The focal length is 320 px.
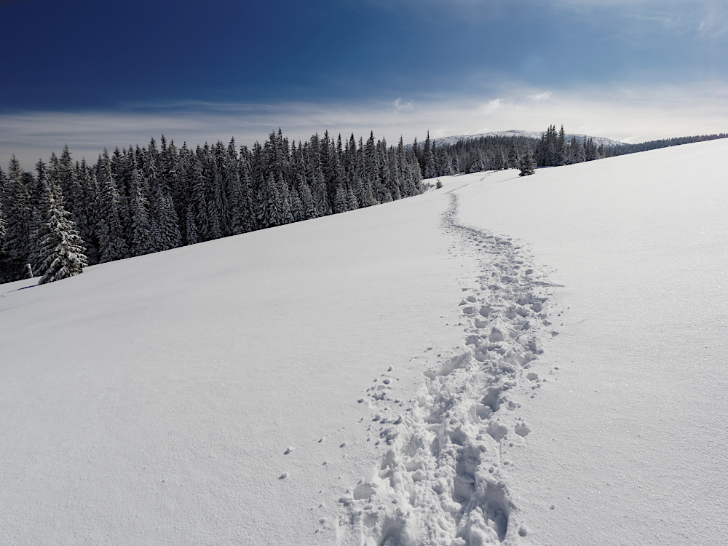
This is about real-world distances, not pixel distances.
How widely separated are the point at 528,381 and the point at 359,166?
57461 millimetres

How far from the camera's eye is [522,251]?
1009 cm

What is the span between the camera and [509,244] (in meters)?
11.2

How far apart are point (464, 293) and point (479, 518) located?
209 inches

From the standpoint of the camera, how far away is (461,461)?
3549mm

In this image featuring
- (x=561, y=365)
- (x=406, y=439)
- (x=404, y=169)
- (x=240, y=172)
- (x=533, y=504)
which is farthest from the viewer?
(x=404, y=169)

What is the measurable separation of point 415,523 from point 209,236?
181ft

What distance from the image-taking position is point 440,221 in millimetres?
19250

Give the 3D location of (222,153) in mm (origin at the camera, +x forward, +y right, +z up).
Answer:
(58062, -25792, 21814)

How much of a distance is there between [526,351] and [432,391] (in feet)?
5.65

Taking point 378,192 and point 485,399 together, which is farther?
point 378,192

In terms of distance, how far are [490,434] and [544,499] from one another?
0.91 m

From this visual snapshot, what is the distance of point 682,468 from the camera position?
9.54ft

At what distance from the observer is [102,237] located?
143ft

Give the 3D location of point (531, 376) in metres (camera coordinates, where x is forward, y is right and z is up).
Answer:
(4.54, 2.38, -1.47)

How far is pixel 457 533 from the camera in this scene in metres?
2.89

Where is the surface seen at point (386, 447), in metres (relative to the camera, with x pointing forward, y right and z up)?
(3.75, 0.26, -2.05)

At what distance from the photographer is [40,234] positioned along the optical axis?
30.1 metres

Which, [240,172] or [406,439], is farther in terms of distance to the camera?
[240,172]

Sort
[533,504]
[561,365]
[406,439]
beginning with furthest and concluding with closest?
[561,365] > [406,439] > [533,504]

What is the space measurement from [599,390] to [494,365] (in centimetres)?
134

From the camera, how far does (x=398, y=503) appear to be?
3133mm

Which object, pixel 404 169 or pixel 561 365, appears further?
pixel 404 169
